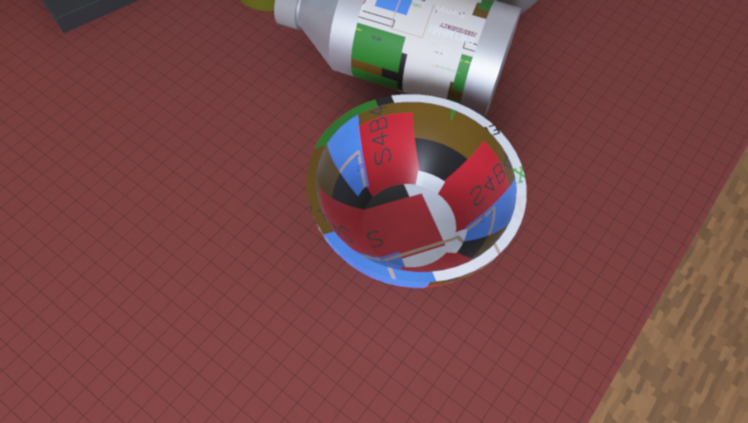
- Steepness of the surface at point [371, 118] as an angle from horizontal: 77 deg
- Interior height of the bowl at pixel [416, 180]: 0.04 m
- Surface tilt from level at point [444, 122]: 73 deg
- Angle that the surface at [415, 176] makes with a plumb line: 40 deg
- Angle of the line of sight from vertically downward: 30 deg
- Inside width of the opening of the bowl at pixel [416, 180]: 0.10 m
